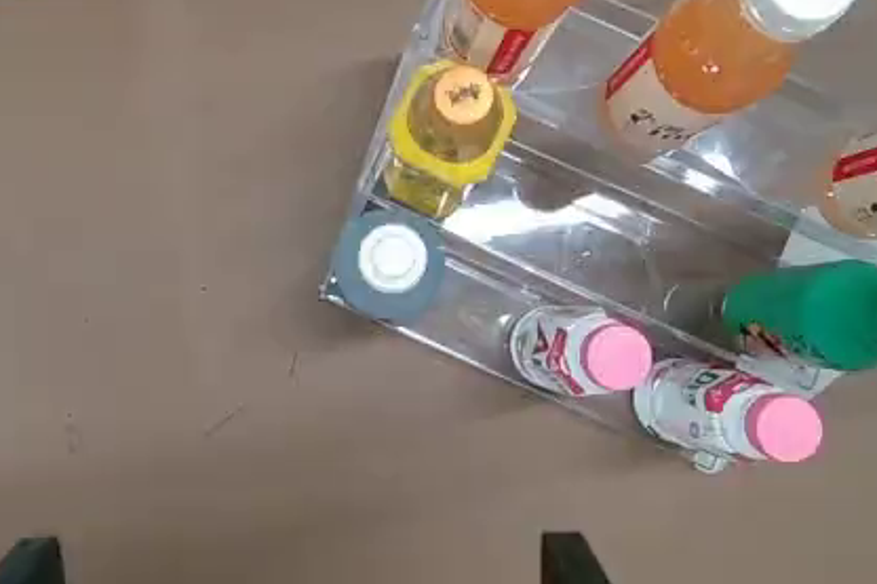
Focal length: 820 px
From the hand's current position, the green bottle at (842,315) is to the right.
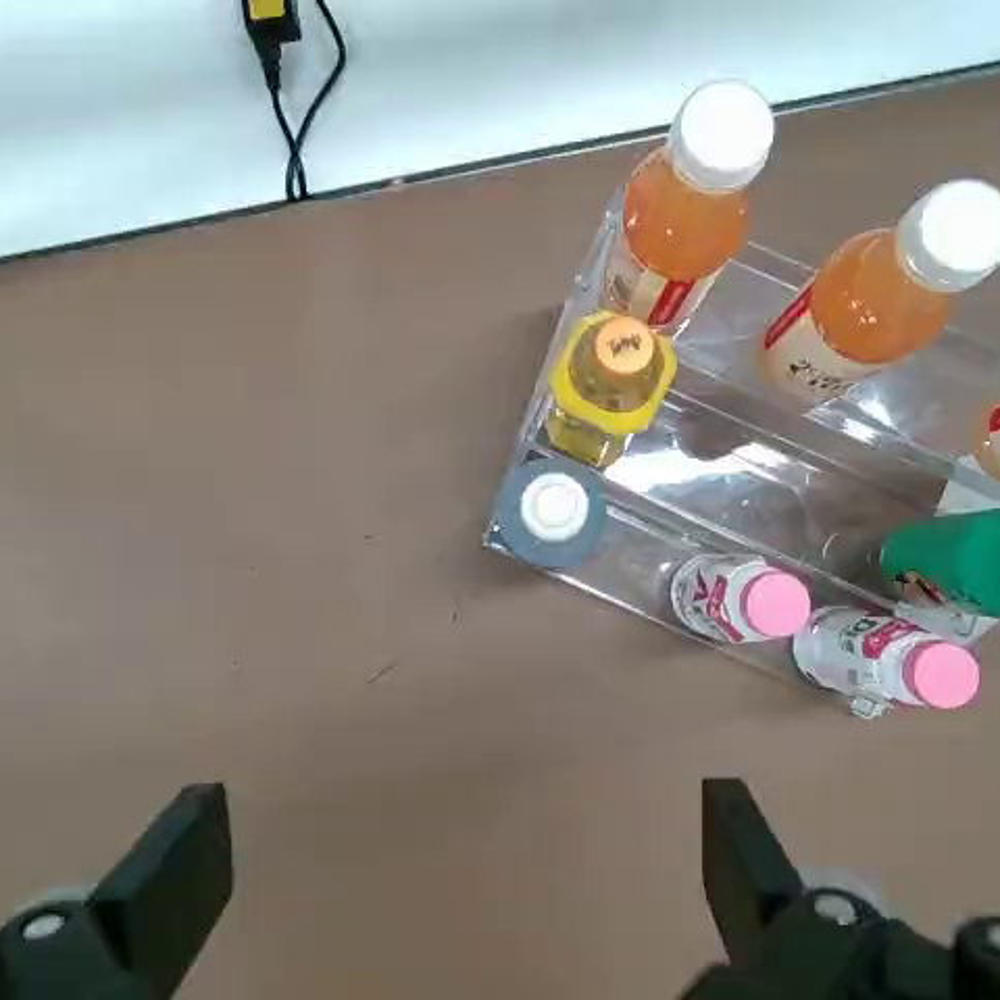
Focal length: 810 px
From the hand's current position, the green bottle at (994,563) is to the right.
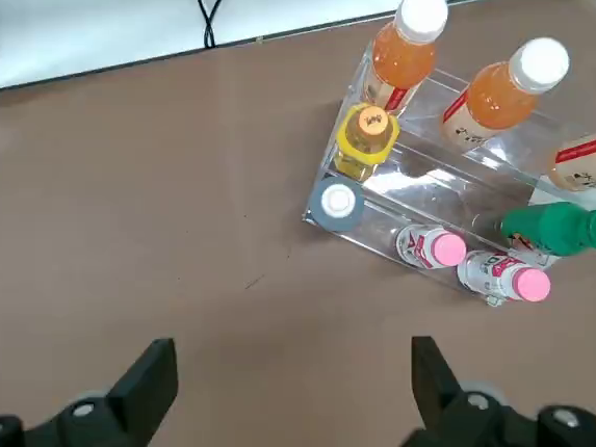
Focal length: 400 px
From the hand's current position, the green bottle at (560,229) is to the right.
